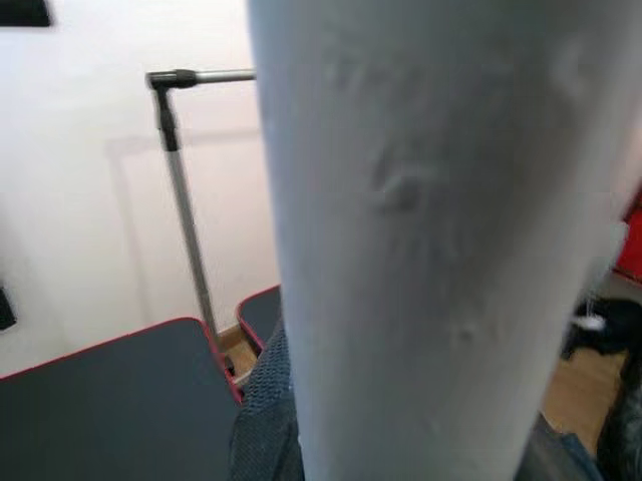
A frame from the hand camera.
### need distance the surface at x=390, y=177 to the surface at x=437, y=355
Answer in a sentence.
From the surface at x=390, y=177 to the surface at x=437, y=355 it is 22 millimetres.

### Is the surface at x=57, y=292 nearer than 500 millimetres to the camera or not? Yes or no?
No.

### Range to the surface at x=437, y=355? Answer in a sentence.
The camera sees the surface at x=437, y=355 at a depth of 48 millimetres.

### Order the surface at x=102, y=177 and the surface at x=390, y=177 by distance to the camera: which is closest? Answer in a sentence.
Between the surface at x=102, y=177 and the surface at x=390, y=177, the one that comes first in depth is the surface at x=390, y=177.

